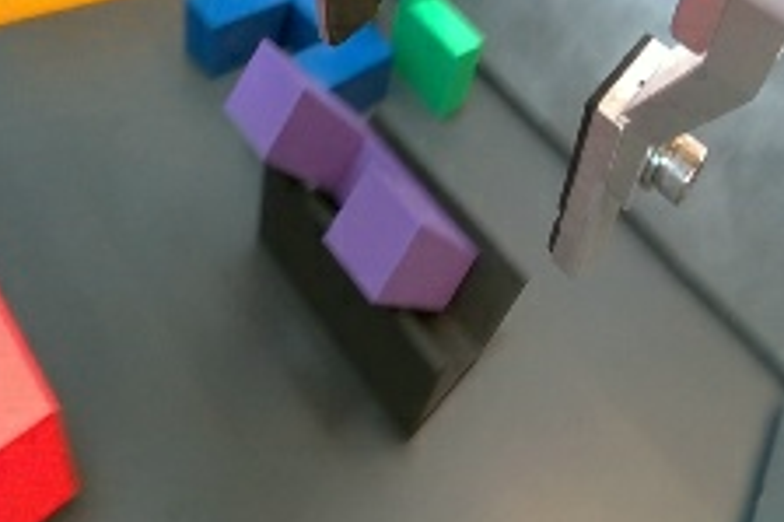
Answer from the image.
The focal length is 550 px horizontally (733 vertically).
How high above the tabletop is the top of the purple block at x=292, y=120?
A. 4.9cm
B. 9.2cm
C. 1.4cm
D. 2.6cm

B.

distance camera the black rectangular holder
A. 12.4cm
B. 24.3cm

B.

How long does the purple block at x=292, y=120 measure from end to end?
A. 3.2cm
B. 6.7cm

B.

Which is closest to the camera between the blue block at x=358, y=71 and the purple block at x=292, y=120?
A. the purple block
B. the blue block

A.

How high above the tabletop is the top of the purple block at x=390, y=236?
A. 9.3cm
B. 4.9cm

A.

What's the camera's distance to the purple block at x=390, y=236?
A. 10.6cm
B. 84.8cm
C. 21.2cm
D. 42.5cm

C.

